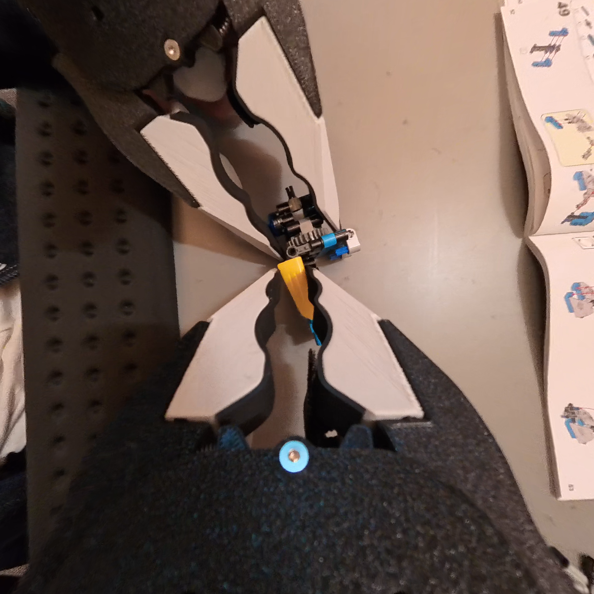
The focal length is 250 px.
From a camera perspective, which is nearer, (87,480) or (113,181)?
(87,480)

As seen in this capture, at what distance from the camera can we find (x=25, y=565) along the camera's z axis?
18.0cm

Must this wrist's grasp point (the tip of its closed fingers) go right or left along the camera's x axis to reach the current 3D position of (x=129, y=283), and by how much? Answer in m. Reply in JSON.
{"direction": "left", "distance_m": 0.115}

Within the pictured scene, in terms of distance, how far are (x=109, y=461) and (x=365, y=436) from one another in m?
0.057

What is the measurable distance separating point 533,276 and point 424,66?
0.177 m

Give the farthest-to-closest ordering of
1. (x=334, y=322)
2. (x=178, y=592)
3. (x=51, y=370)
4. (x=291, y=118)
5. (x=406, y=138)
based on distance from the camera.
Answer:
(x=406, y=138) → (x=51, y=370) → (x=291, y=118) → (x=334, y=322) → (x=178, y=592)

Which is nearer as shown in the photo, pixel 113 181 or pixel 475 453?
pixel 475 453

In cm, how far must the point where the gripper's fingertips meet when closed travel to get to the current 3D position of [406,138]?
13.9

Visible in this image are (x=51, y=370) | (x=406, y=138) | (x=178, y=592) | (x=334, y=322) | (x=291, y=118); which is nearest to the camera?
(x=178, y=592)

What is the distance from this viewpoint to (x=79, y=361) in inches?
6.59

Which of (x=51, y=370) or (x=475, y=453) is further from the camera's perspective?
(x=51, y=370)

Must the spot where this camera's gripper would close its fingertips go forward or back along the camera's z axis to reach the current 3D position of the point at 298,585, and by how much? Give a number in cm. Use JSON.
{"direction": "back", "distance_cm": 11.5}

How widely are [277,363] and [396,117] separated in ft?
0.680

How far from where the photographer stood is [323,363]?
77mm

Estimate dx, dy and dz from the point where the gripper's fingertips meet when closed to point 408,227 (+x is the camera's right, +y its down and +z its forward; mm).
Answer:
(84, -37, 34)

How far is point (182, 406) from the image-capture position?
2.57 inches

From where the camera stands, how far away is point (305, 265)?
15.6cm

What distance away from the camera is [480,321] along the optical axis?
0.181 meters

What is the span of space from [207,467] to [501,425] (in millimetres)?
214

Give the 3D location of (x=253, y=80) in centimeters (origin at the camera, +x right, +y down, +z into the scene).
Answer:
(-1.9, -9.3, 10.7)

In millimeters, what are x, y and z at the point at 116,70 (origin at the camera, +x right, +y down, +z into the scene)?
(-71, -89, 98)

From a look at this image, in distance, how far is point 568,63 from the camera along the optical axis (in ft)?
0.576

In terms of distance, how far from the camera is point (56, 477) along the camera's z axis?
0.163 meters

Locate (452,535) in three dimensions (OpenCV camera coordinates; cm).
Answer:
(2.6, 4.0, 4.1)

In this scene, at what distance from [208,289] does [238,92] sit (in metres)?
0.125

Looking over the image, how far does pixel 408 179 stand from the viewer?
188mm

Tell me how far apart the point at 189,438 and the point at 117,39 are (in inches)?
5.52
